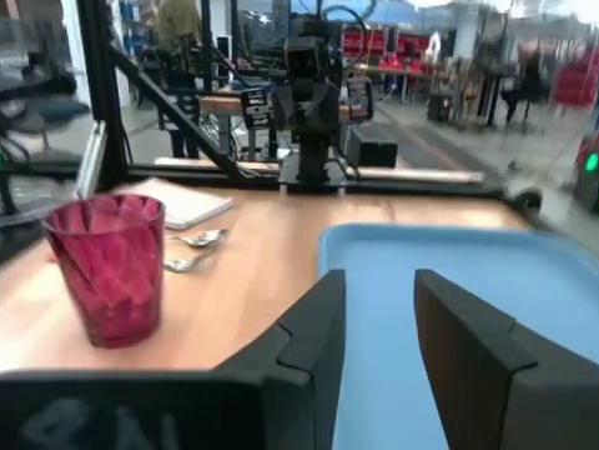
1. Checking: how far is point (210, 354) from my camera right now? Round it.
About 35 cm.
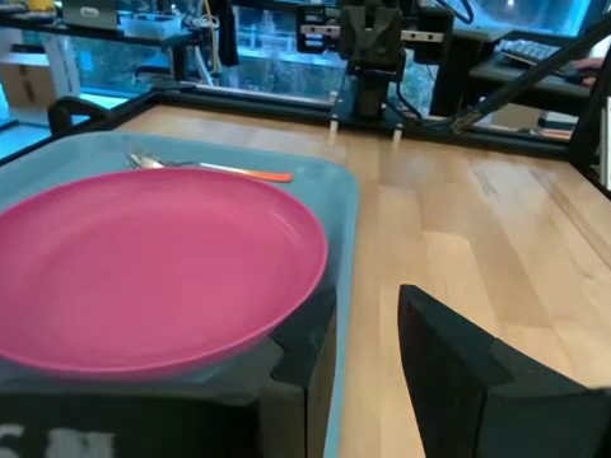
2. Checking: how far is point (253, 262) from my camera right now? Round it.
About 35 cm.
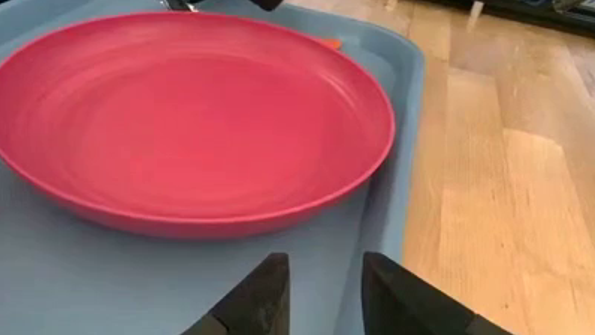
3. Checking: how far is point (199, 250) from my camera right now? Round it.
About 25 cm.
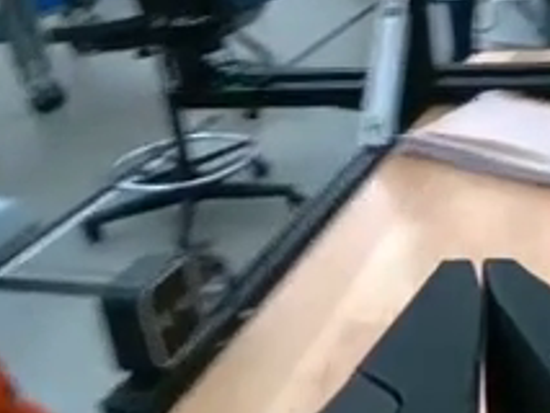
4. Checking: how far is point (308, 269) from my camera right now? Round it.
About 53 cm.
